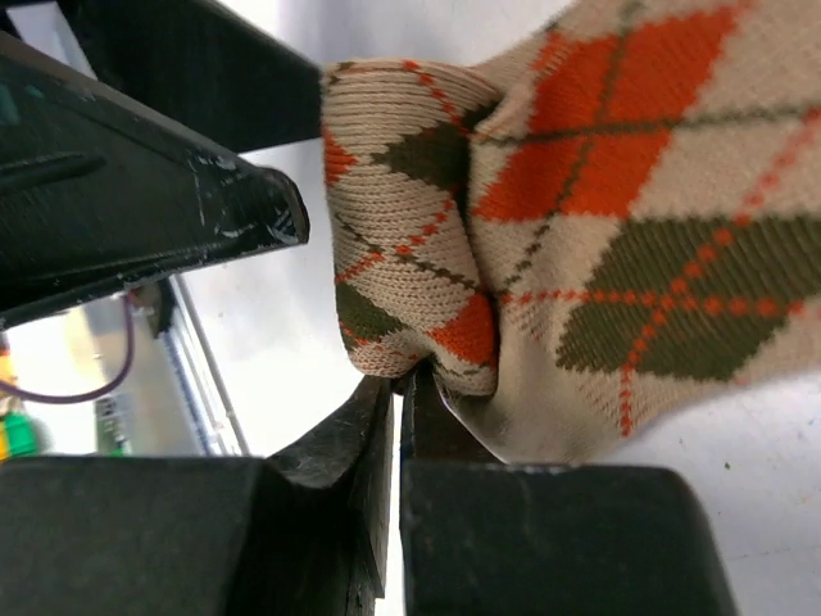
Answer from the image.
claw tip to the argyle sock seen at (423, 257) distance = 52 mm
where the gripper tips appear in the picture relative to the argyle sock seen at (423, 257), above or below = below
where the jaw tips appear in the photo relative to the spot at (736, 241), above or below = below
